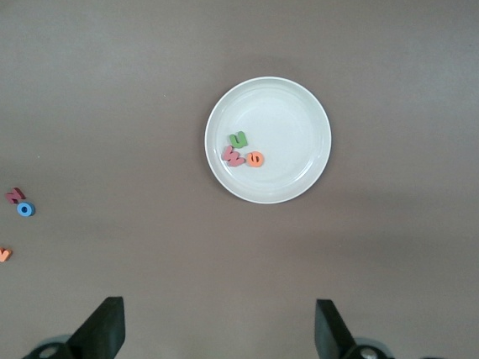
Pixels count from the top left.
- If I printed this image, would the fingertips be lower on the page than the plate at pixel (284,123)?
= yes
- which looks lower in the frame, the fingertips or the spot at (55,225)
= the fingertips
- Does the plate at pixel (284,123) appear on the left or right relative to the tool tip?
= right
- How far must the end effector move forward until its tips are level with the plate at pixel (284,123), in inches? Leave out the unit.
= 14.7
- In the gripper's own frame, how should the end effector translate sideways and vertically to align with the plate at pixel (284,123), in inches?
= right: 3.1; up: 4.8
